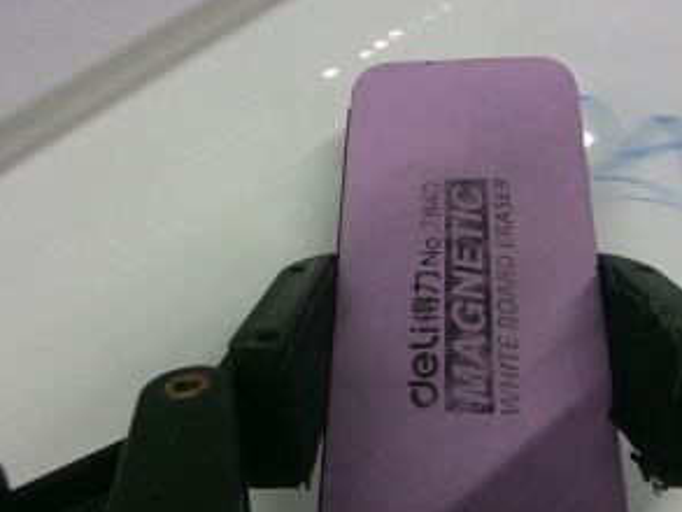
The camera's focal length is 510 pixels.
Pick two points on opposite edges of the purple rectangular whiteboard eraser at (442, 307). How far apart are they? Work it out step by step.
True size ≈ 4.4 cm
Edges: (338, 307), (599, 307)
Size in pixels = 599 - 338 = 261 px
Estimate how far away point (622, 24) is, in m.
0.15
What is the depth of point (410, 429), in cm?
8.0
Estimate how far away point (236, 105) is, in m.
0.15
